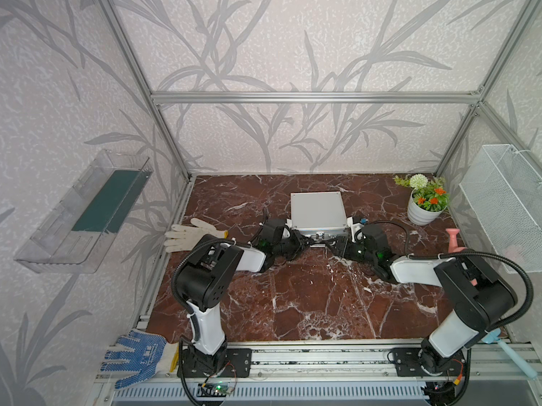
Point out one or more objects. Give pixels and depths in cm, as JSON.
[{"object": "white wire mesh basket", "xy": [537, 236], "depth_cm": 61.9}, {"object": "blue dotted work glove", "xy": [142, 354], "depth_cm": 76.5}, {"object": "potted artificial flower plant", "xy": [428, 199], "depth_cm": 94.6}, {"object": "green circuit board", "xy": [223, 388], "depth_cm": 71.2}]
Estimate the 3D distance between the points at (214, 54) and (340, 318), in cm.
94.6
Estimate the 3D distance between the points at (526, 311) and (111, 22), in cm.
121.2
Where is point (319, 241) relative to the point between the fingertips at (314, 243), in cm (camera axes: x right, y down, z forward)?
2.0, -0.4, 3.2
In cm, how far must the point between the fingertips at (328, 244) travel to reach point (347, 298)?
18.6
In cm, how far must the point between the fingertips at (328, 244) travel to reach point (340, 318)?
23.7
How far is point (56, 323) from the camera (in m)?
0.620
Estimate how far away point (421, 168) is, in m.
1.258
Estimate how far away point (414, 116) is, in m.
1.057
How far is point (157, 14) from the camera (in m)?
0.776
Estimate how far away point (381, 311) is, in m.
0.847
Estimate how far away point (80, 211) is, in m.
0.687
